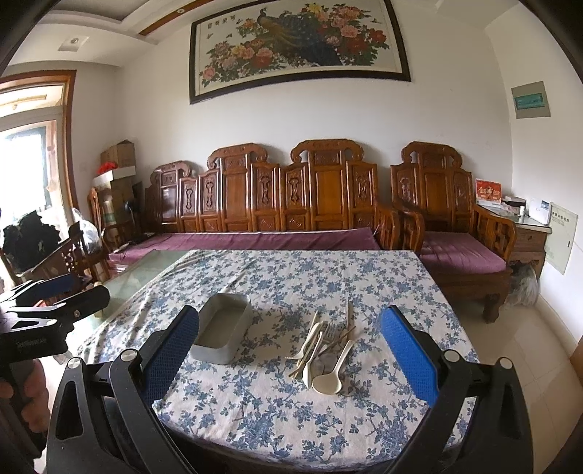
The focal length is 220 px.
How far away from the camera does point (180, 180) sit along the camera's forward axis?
1.746 m

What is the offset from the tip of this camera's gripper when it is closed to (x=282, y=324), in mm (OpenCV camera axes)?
(-21, 161, 416)

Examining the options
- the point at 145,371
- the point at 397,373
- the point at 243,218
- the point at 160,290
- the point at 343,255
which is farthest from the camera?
the point at 243,218

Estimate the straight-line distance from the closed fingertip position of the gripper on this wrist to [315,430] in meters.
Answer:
0.305

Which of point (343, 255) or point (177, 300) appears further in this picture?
point (343, 255)

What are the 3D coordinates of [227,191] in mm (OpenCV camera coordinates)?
(-484, -422, 1668)

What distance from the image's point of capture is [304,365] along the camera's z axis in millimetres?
413

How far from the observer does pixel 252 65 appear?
51.79 inches

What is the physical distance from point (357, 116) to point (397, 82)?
44.7cm

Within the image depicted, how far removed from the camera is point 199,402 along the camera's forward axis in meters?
0.326

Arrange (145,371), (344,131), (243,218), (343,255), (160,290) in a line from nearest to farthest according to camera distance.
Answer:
(145,371) → (160,290) → (343,255) → (344,131) → (243,218)

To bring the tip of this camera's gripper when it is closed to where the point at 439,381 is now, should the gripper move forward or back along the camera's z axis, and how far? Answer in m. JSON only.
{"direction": "back", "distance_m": 0.072}

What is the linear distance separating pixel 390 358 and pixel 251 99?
179.6 cm

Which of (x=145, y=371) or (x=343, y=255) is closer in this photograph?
(x=145, y=371)

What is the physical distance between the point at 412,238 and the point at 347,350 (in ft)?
2.716

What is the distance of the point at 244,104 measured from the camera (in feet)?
4.830

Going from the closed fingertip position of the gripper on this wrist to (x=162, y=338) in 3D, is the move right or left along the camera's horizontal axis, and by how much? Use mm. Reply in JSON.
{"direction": "left", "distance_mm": 57}

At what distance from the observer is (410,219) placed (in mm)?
1014

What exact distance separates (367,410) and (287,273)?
552 mm

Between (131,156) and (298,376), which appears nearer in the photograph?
(298,376)

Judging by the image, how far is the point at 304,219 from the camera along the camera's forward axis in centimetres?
157.1

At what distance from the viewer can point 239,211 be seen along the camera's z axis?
5.470 ft

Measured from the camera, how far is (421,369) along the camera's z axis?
6.9 cm

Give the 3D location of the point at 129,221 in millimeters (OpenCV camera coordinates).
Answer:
(-1436, -224, 1626)

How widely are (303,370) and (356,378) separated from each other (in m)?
0.108

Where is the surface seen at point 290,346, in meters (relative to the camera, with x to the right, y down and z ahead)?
(0.002, 0.226, 0.470)

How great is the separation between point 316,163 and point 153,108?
1.716 m
